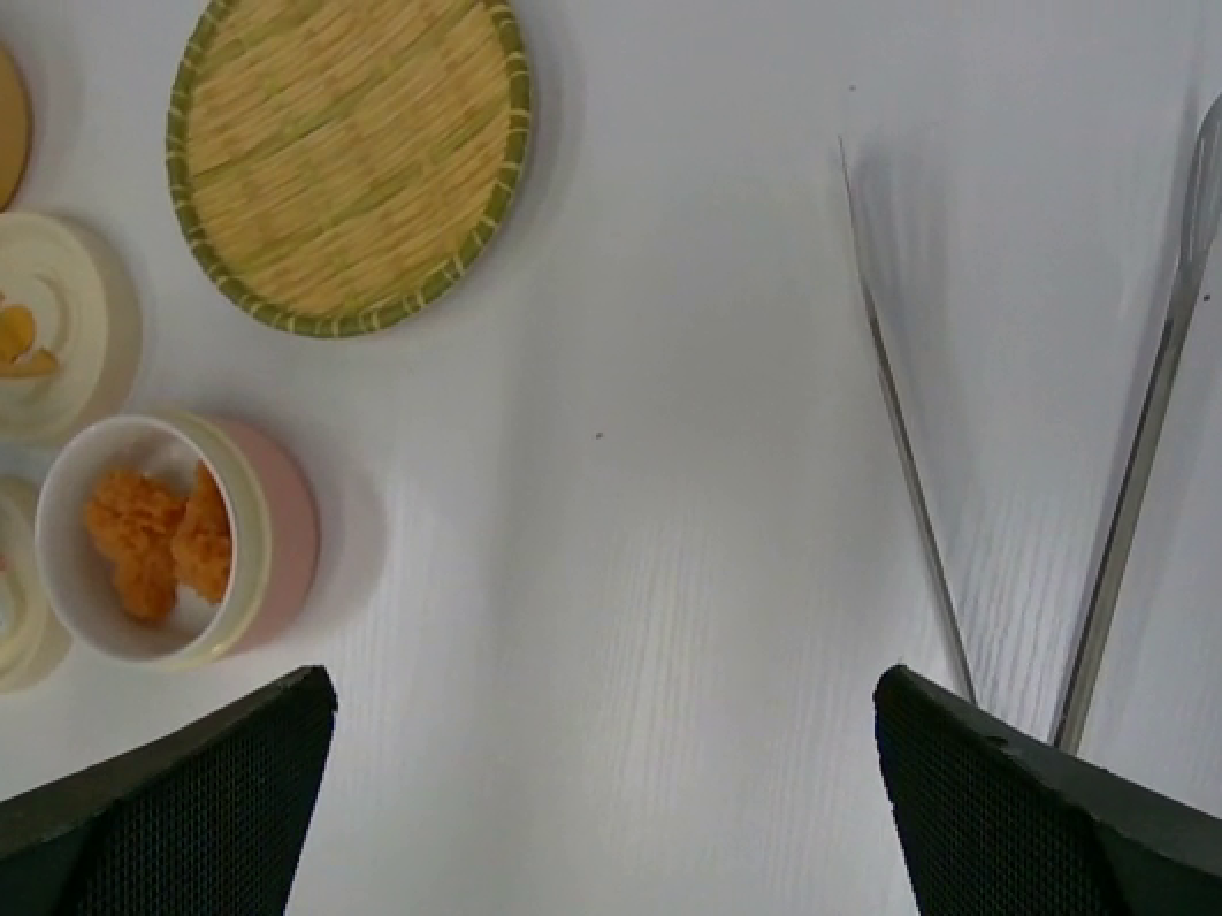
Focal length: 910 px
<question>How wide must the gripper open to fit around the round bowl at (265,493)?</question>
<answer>0.122 m</answer>
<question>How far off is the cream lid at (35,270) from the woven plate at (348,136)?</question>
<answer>0.180 m</answer>
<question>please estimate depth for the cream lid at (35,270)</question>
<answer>0.443 m</answer>
